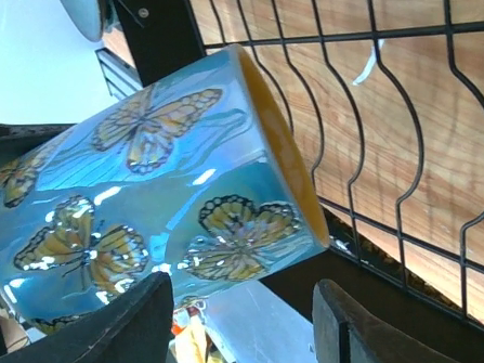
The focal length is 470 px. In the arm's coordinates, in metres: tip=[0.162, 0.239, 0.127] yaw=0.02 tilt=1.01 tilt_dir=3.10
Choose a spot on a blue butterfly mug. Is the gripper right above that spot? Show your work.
Blue butterfly mug: pixel (167, 189)
Where the gripper would land: (296, 254)
Gap right in the picture ≈ -0.026 m
Gap up in the picture ≈ 0.026 m
Picture right, in the arm's axes = (cos(yaw), sin(yaw)) = (cos(0.02), sin(0.02)) = (1.000, 0.020)
Picture up, in the arm's axes = (-sin(yaw), cos(yaw)) = (-0.020, 1.000)
Move = gap right × picture right + gap up × picture up = -0.026 × (1.000, 0.020) + 0.026 × (-0.020, 1.000) = (-0.027, 0.025) m
Target = tip + move = (0.162, 0.239) + (-0.027, 0.025) = (0.135, 0.264) m
Length of the move = √((-0.027)² + 0.025²) = 0.037 m
Lined up (within 0.02 m)? 0.037 ≥ 0.02, so no
